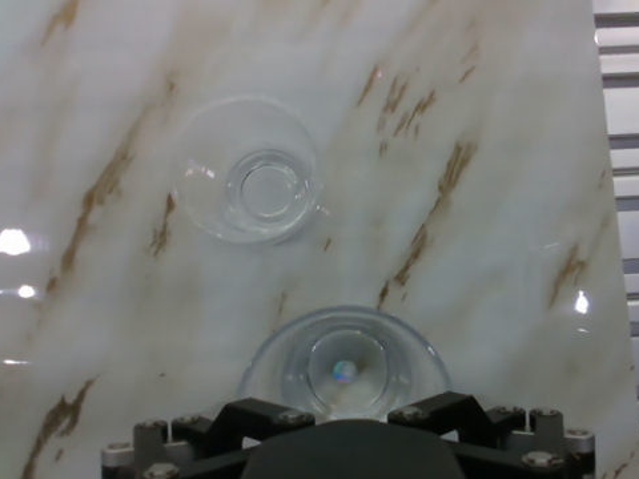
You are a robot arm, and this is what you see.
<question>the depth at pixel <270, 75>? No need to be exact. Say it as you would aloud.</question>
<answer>Thirty-nine centimetres</answer>
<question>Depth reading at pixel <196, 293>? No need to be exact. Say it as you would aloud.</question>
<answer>Thirty-eight centimetres</answer>
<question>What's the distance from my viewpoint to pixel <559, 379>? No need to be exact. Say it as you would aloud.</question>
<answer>Thirty-seven centimetres</answer>
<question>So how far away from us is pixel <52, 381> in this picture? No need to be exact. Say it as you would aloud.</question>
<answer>Thirty-eight centimetres</answer>
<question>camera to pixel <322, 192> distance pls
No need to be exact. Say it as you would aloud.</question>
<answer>Thirty-eight centimetres</answer>
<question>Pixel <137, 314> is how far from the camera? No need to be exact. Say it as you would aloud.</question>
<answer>Thirty-eight centimetres</answer>
